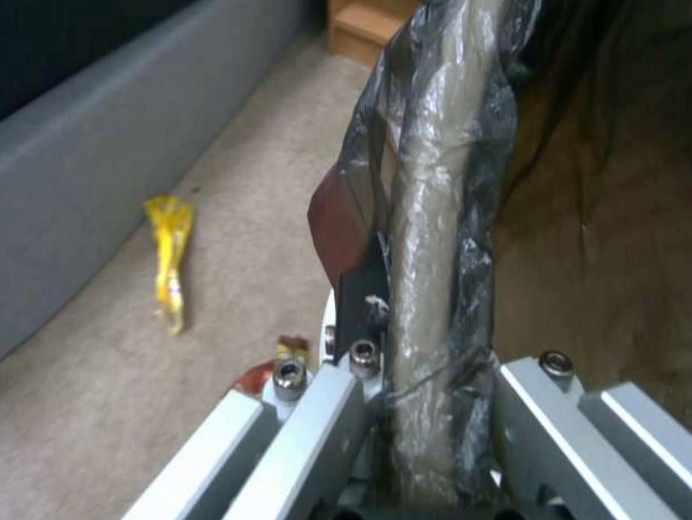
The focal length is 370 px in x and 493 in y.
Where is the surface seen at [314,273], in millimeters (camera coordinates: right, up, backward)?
(-46, -15, -542)

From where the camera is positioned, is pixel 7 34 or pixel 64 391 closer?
pixel 7 34

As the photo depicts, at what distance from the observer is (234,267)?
1.769 feet

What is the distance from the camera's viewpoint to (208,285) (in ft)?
1.711

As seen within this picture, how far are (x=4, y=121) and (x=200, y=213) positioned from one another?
0.251 meters

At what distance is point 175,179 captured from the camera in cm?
60.7

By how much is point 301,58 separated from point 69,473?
70.7 centimetres

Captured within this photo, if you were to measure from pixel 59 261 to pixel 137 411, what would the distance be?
0.586ft

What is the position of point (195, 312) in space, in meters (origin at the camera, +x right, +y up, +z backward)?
(-0.206, -0.054, -0.498)

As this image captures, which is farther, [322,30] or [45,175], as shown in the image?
[322,30]

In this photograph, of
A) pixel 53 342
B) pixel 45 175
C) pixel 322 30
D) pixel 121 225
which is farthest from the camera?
pixel 322 30

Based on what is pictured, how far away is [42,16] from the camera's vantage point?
0.374m

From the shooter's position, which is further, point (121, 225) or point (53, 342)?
point (121, 225)

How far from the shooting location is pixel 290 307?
51.0cm

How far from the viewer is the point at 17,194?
0.384 meters

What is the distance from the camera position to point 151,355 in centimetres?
46.2

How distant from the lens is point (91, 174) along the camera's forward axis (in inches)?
17.99

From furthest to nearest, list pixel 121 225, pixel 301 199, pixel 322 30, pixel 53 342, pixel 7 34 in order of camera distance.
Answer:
1. pixel 322 30
2. pixel 301 199
3. pixel 121 225
4. pixel 53 342
5. pixel 7 34

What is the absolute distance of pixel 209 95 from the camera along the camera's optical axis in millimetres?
615

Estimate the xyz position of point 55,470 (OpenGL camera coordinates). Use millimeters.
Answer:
(-315, -171, -389)

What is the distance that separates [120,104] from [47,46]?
3.29 inches

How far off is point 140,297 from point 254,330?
0.166 meters

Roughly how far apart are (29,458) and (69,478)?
0.052 metres
